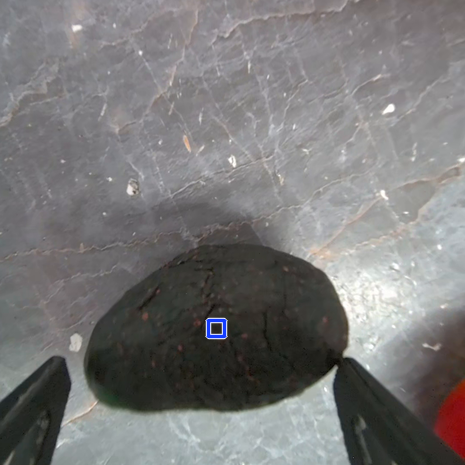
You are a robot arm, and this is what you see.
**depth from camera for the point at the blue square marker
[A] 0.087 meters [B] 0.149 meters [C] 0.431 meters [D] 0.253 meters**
[A] 0.087 meters

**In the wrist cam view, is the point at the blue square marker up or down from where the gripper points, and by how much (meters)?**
0.020 meters up.

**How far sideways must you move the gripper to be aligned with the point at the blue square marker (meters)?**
0.007 meters right.

